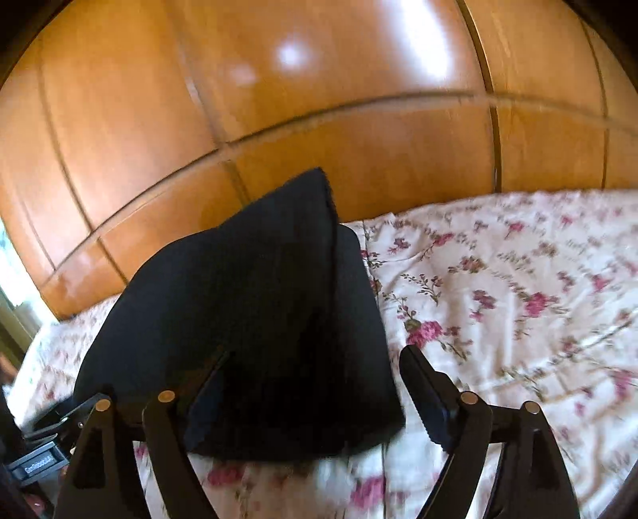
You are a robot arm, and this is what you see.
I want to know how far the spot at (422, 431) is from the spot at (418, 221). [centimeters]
Around 23.1 centimeters, point to point.
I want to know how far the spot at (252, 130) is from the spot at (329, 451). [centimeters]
Around 32.5 centimeters, point to point.
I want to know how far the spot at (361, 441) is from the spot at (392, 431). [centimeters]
Around 1.7 centimeters, point to point.
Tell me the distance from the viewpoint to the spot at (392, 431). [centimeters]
That's 10.7 centimeters.
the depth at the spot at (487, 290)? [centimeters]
Roughly 16.0 centimeters.
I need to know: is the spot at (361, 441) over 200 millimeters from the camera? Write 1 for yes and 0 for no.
0
